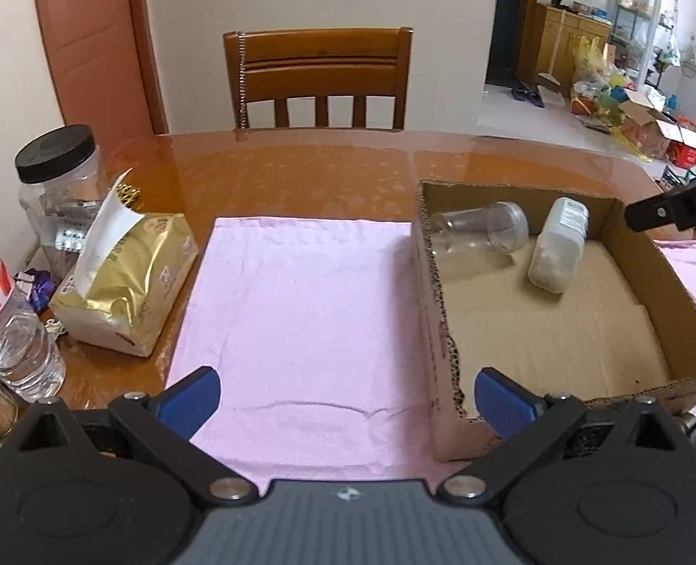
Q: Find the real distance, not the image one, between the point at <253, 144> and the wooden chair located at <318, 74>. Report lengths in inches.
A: About 11.3 inches, straight-line.
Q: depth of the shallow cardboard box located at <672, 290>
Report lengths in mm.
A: About 287 millimetres from the camera.
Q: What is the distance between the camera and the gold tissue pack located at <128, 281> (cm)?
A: The camera is 29.2 centimetres from the gold tissue pack located at <128, 281>.
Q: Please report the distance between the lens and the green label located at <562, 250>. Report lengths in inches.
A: It's roughly 12.5 inches from the lens.
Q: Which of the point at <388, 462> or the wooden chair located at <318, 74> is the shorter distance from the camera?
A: The point at <388, 462>.
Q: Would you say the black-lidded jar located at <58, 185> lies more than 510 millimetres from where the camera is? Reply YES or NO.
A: NO
